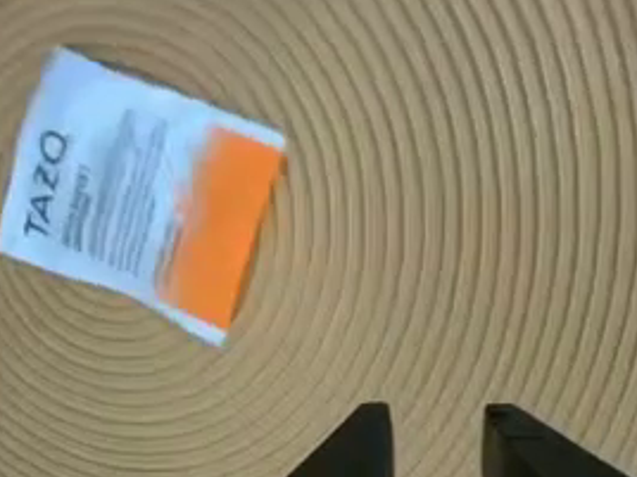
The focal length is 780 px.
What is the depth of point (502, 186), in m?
0.203
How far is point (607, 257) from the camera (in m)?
0.199
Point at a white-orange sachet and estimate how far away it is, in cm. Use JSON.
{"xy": [139, 193], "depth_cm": 22.6}
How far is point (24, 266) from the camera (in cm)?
24.8
